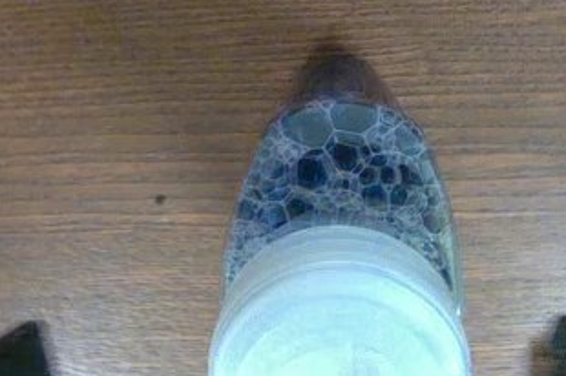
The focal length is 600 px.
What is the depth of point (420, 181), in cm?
11.4
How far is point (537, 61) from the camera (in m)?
0.202
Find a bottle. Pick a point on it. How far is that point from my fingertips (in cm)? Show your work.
Where the fingertips would meet: at (302, 351), depth ≈ 9.5 cm
Bottle: at (340, 347), depth ≈ 8.3 cm
Ahead = object depth − fingertip depth = 8.3 − 9.5 = -1.2 cm
Right of the fingertips ≈ 0.5 cm
Down from the fingertips ≈ -0.5 cm
Straight-line distance = √(ahead² + right² + down²) = √((-1.2)² + 0.5² + (-0.5)²) = 1.4 cm
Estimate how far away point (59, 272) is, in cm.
22.7
